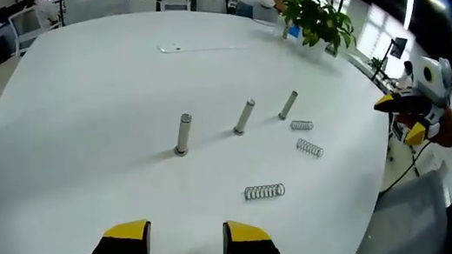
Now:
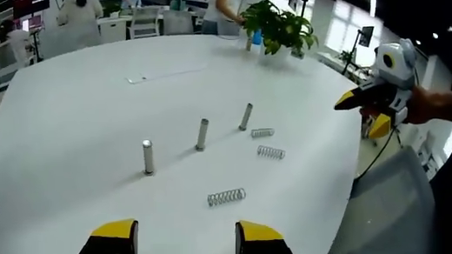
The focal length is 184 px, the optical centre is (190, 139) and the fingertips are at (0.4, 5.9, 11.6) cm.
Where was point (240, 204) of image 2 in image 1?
[278, 201]
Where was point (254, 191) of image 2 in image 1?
[292, 189]
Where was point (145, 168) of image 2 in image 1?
[177, 146]
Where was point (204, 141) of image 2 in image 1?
[245, 125]
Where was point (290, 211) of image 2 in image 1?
[324, 215]
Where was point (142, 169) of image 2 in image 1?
[173, 147]
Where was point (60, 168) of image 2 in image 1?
[77, 137]
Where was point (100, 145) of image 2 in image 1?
[125, 115]
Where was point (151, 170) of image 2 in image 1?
[184, 150]
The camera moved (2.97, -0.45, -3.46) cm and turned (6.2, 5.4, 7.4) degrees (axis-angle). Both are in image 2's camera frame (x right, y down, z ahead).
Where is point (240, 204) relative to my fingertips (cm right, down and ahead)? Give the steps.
Match in image 1: (278, 201)
Lens distortion: too large to triangulate
Depth by eye ≈ 23.6 cm
Right of the camera ≈ 6.9 cm
Down from the camera ≈ 9.0 cm
From the fingertips = (right, down, depth) - fingertips = (6.9, 9.0, 23.6) - (0.4, 5.9, 11.6) = (6.5, 3.1, 12.0) cm
Between the fingers? no
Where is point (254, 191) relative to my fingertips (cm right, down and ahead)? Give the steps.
Match in image 1: (292, 189)
Lens distortion: too large to triangulate
Depth by eye ≈ 25.3 cm
Right of the camera ≈ 9.5 cm
Down from the camera ≈ 7.8 cm
From the fingertips = (right, down, depth) - fingertips = (9.5, 7.8, 25.3) - (0.4, 5.9, 11.6) = (9.1, 1.9, 13.7) cm
Between the fingers? no
